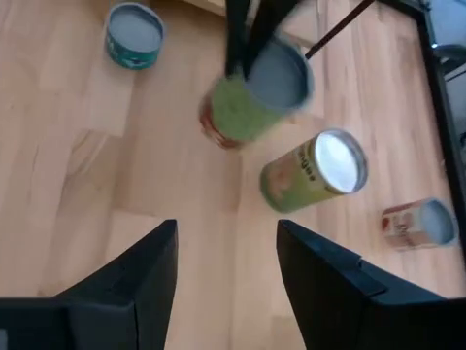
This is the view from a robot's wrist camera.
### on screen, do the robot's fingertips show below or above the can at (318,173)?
below

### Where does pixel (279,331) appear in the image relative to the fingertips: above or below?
below

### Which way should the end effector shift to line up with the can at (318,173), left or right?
right

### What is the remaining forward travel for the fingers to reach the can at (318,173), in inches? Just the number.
7

